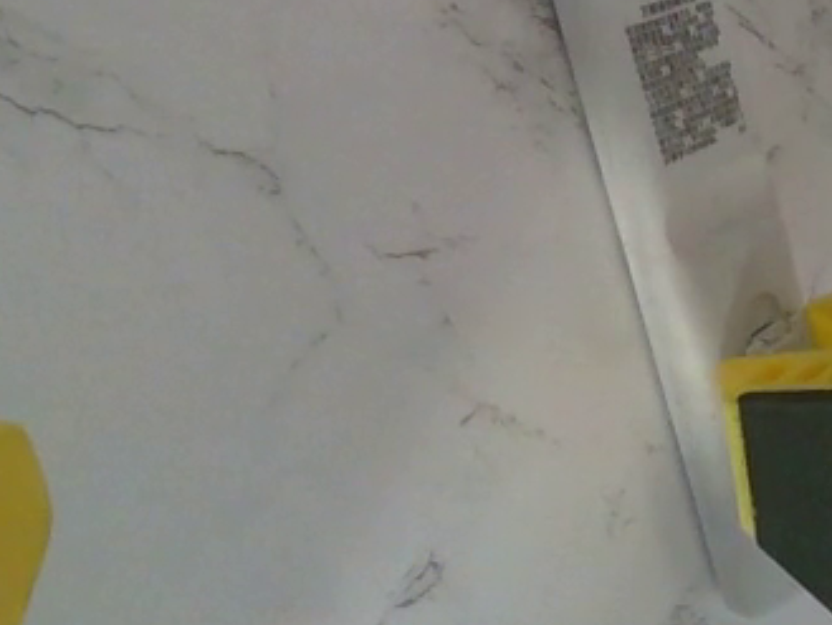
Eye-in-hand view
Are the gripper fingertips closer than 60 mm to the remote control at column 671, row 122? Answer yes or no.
no
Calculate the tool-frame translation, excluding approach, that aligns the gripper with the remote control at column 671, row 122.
31 mm right and 34 mm down
